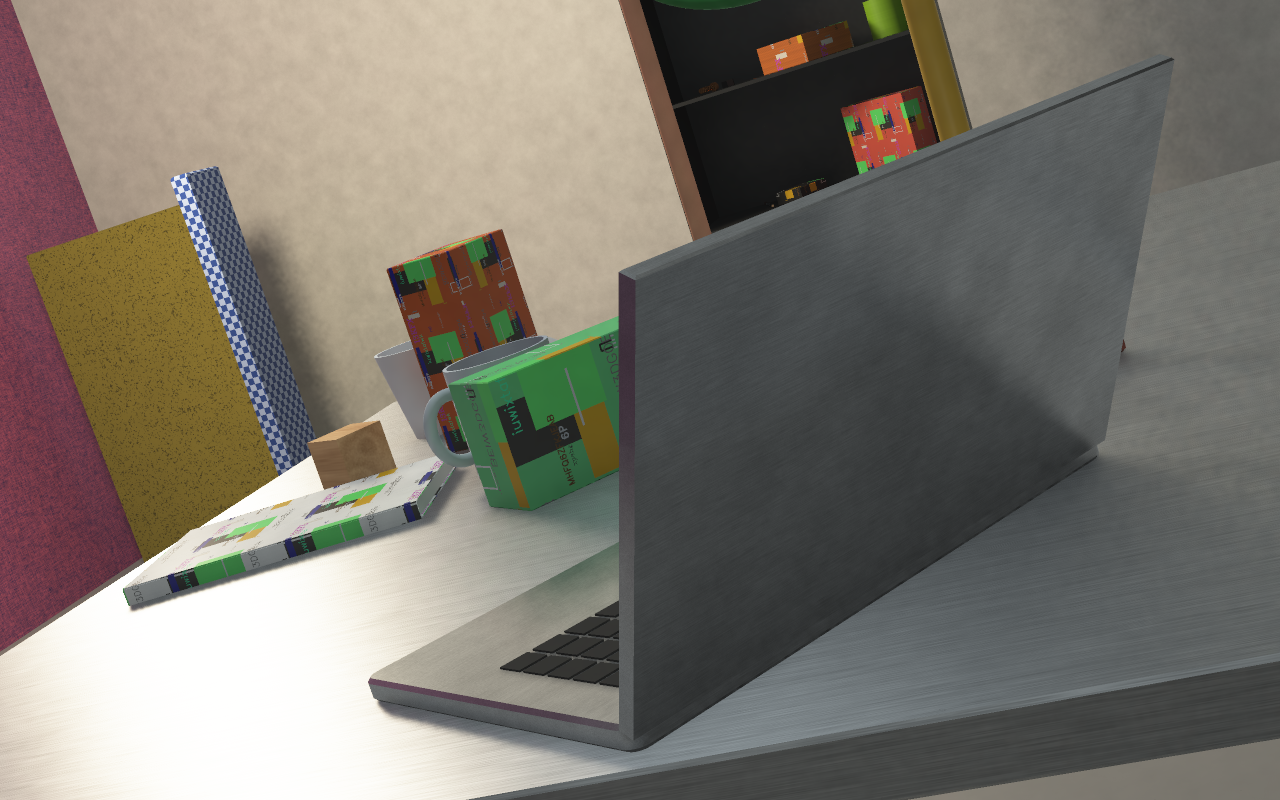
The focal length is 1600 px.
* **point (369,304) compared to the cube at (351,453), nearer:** the cube at (351,453)
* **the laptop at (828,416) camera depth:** 612 mm
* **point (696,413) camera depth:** 555 mm
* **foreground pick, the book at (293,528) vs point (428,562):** point (428,562)
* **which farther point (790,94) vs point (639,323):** point (790,94)
